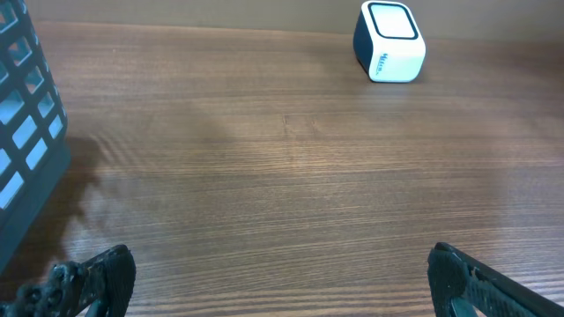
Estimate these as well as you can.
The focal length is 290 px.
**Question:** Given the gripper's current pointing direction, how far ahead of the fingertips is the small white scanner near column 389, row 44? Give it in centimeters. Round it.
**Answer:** 39

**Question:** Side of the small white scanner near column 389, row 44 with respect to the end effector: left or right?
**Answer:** right

